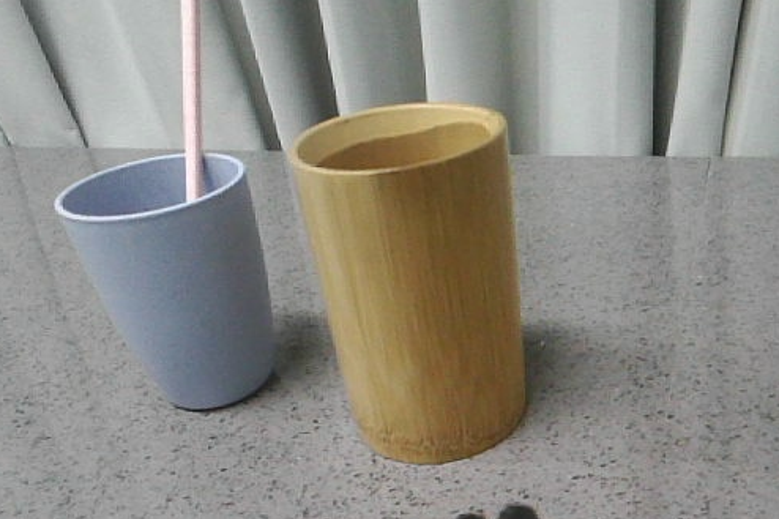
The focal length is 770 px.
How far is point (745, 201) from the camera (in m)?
0.53
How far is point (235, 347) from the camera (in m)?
0.36
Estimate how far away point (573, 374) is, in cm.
37.4
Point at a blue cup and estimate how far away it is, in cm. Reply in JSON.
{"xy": [174, 265], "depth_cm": 31.9}
